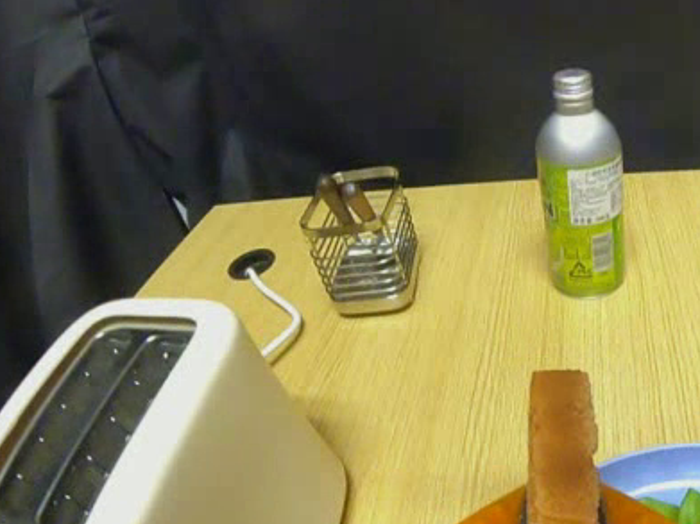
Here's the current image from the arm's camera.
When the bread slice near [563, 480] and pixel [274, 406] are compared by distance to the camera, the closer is the bread slice near [563, 480].
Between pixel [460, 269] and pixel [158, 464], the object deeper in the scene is pixel [460, 269].
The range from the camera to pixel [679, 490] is 26 centimeters.
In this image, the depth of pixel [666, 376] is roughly 35 centimeters.
